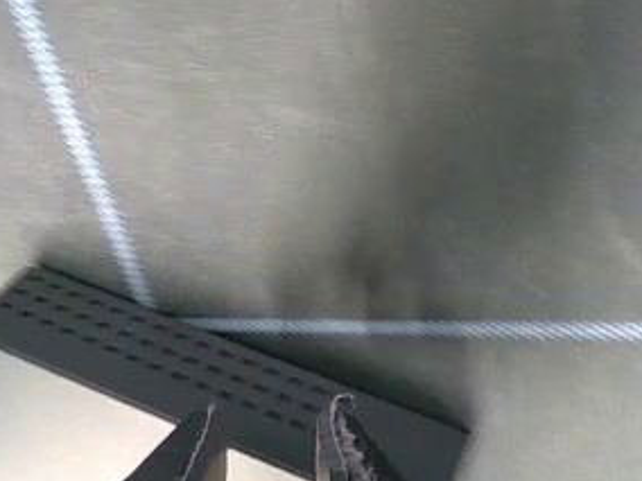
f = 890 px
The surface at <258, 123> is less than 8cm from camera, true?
no

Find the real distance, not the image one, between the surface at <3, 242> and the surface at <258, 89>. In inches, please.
3.0in

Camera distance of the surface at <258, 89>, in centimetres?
14.4cm

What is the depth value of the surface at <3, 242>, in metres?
0.188m

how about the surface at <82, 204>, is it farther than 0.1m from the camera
yes

